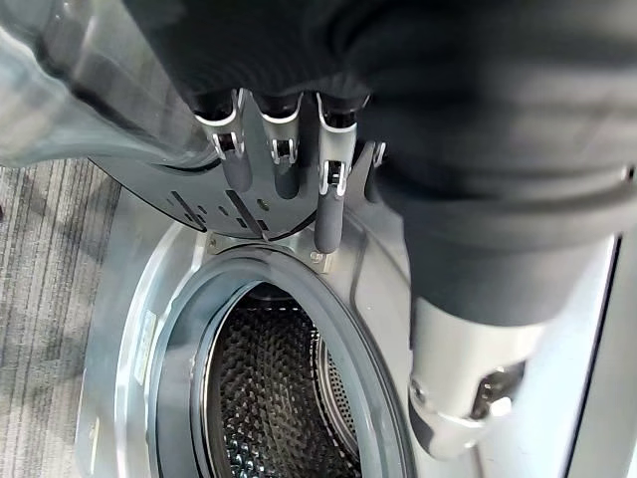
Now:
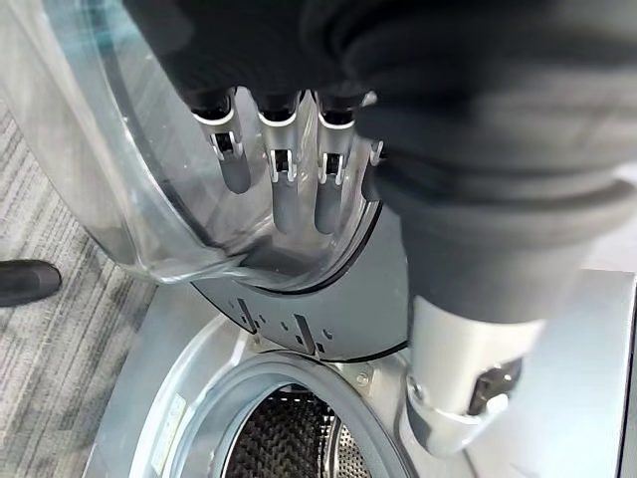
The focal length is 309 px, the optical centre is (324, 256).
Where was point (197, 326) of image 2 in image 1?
[156, 241]
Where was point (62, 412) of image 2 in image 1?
[44, 344]
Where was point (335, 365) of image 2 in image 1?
[287, 246]
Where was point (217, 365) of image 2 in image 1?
[180, 276]
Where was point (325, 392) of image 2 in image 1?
[284, 280]
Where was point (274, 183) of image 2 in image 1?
moved
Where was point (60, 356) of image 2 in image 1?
[25, 290]
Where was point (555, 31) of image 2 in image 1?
on the gripper
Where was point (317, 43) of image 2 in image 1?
on the gripper
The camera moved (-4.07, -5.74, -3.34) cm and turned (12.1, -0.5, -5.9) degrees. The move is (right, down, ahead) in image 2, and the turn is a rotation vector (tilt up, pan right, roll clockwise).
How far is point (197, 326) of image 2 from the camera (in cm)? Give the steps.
Same point in image 1: (156, 241)
Lens distortion: small
With the camera's turn undone = (156, 241) rotated by (-12.1, 0.5, 5.9) degrees = (158, 289)
Parallax in x = 158 − 197 = -39 px
Pixels from centre = 158 − 324 = -166 px
Depth = (focal length × move right − pixels from centre × move ahead) ÷ parallax = (309 × (-4.07) − (-166) × (-3.34)) ÷ (-39) = (-1257.63 − 554.44) ÷ (-39) = -1812.07 ÷ (-39) = 46.5 cm
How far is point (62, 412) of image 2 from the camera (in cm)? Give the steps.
Same point in image 1: (44, 344)
Lens distortion: small
With the camera's turn undone = (44, 344) rotated by (-12.1, 0.5, 5.9) degrees = (16, 386)
Parallax in x = 16 − 62 = -46 px
Pixels from centre = 16 − 324 = -308 px
Depth = (focal length × move right − pixels from centre × move ahead) ÷ parallax = (309 × (-4.07) − (-308) × (-3.34)) ÷ (-46) = (-1257.63 − 1028.72) ÷ (-46) = -2286.35 ÷ (-46) = 49.7 cm
